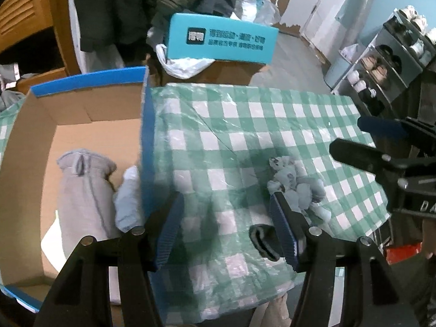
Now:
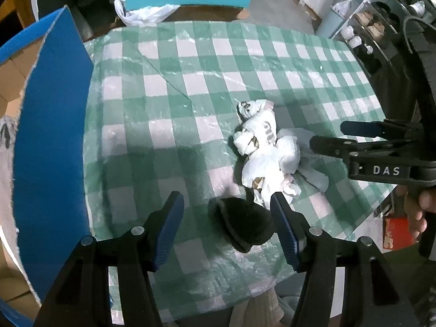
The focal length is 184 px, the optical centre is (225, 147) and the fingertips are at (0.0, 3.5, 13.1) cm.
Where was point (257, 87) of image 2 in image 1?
[282, 144]
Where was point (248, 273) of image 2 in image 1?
[274, 278]
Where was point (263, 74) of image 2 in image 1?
[286, 133]
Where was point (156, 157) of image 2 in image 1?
[214, 196]
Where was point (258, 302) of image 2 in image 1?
[274, 310]
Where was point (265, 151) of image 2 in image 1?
[288, 194]
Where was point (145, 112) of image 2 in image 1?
[204, 162]
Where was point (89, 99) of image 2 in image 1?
[156, 145]
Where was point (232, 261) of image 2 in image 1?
[264, 269]
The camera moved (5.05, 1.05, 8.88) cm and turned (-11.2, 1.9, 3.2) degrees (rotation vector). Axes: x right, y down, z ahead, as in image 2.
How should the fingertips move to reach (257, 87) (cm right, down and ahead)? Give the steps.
Match in image 1: (282, 144)
Lens distortion: too large to triangulate
Depth ≈ 26.8 cm
Right of the camera ≈ 4.9 cm
Down from the camera ≈ -9.2 cm
From the fingertips = (right, down, depth) - fingertips = (4.9, -9.2, 26.8) - (0.0, 3.5, 13.1) = (4.9, -12.7, 13.7) cm
Between the fingers? no
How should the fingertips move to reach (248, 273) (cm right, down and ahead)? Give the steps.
Match in image 1: (274, 278)
Lens distortion: too large to triangulate
Depth ≈ 16.2 cm
Right of the camera ≈ 2.4 cm
Down from the camera ≈ 13.4 cm
From the fingertips = (right, down, depth) - fingertips = (2.4, 13.4, 16.2) - (0.0, 3.5, 13.1) = (2.4, 9.9, 3.1) cm
Between the fingers? no
